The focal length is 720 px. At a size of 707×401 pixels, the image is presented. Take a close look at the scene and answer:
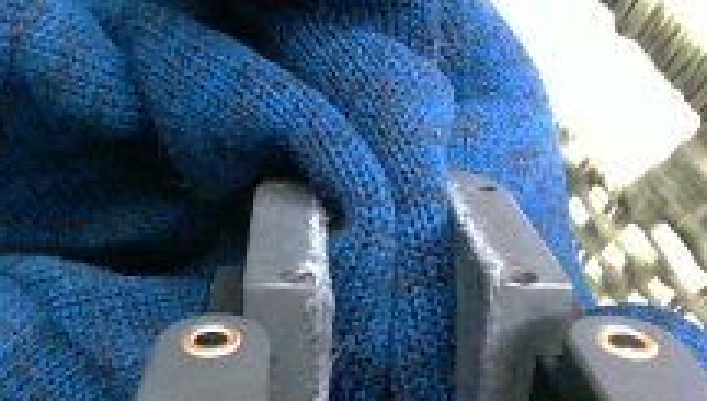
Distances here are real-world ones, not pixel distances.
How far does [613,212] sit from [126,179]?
131 millimetres

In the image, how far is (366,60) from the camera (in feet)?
0.328

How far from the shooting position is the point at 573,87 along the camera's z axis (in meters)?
0.301

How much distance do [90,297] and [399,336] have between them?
0.042m

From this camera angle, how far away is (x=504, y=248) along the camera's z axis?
3.39 inches

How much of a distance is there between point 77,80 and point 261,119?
0.026 m

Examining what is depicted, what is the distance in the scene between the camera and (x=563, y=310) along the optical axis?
0.080m

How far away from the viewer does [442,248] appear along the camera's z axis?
96mm

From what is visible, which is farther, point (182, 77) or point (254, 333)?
point (182, 77)

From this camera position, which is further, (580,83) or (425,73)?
(580,83)

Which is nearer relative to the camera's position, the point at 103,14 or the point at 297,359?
the point at 297,359

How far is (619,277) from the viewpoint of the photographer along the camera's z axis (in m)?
0.200

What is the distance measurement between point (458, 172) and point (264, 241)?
37 mm

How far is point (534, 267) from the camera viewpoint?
3.25 inches

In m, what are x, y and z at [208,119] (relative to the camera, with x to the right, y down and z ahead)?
(-0.020, -0.011, 0.095)

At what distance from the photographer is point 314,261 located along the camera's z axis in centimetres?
8.3

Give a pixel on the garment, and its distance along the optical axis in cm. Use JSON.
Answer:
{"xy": [307, 70], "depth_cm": 10.3}

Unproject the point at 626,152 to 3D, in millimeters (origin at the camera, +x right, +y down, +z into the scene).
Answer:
(109, -19, 291)
